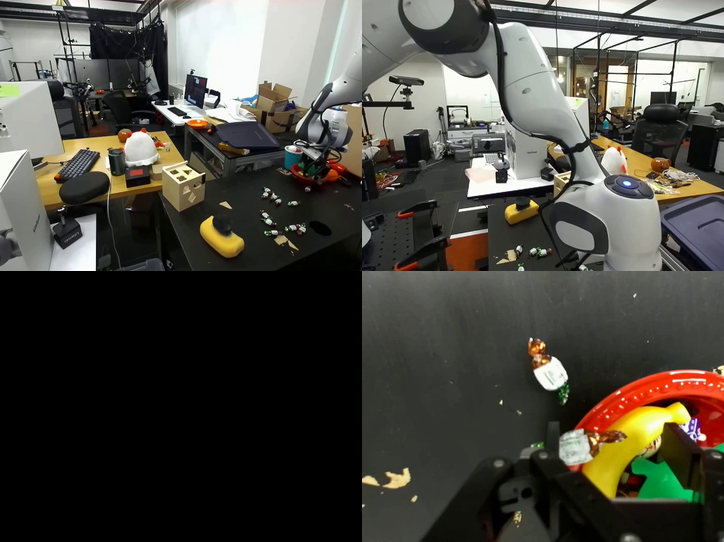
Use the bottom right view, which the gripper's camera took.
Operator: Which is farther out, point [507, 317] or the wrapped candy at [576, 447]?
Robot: point [507, 317]
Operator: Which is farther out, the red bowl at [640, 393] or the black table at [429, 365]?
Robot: black table
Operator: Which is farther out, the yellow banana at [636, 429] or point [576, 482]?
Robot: yellow banana at [636, 429]
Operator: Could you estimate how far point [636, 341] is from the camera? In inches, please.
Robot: 8.5
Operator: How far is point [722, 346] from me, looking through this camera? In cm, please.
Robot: 22.3
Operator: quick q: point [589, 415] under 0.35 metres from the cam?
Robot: yes
